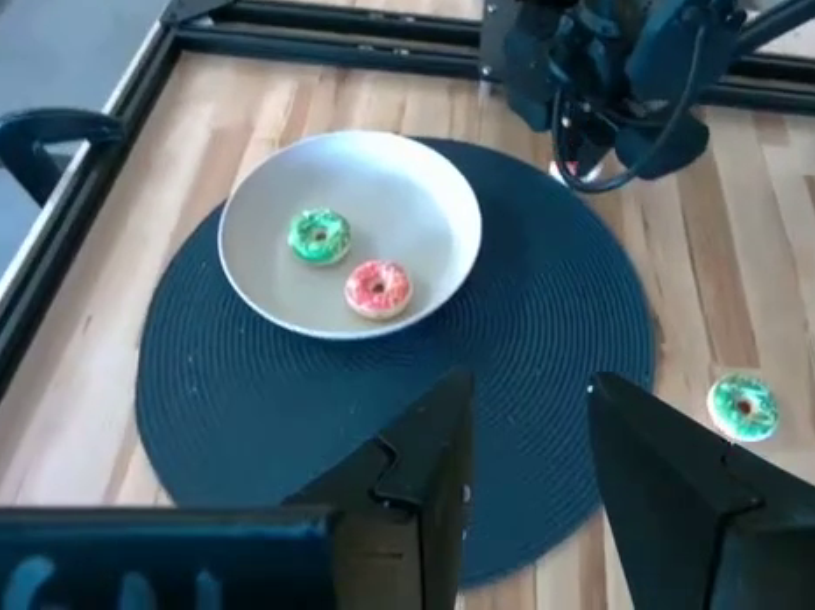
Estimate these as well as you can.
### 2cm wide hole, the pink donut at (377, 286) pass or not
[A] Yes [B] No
[B] No

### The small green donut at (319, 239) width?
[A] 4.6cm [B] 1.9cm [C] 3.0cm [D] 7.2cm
[A] 4.6cm

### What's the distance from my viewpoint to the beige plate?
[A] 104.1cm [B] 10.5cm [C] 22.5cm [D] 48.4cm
[D] 48.4cm

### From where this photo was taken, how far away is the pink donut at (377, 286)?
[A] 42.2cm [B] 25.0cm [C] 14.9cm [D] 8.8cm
[A] 42.2cm

